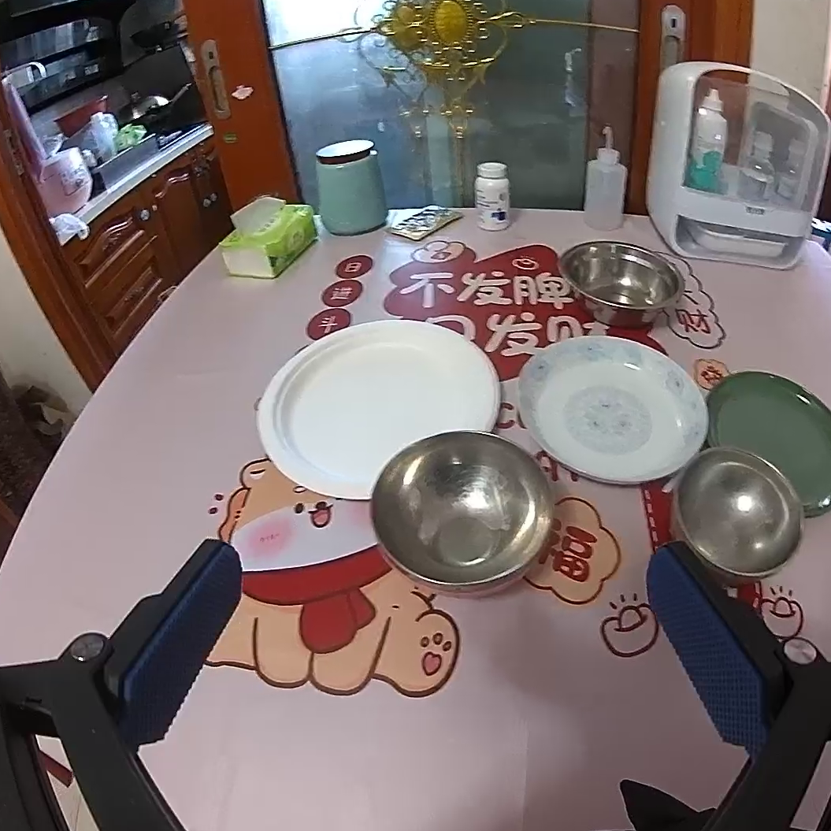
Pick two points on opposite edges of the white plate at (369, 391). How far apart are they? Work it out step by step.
Actual size ≈ 22.9 cm
Edge pixels: (272, 460), (474, 345)
Size in the image = sqrt((474 - 272)^2 + (460 - 345)^2) = 232 px
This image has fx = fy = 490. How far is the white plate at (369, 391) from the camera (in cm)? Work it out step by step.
Depth = focal length * actual size / size in the image = 490 * 22.9 / 232 = 48.4 cm
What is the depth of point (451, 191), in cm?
80.5
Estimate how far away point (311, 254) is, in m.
0.71
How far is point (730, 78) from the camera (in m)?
0.46
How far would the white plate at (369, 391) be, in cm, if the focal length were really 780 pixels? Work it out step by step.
Depth = focal length * actual size / size in the image = 780 * 22.9 / 232 = 77.0 cm
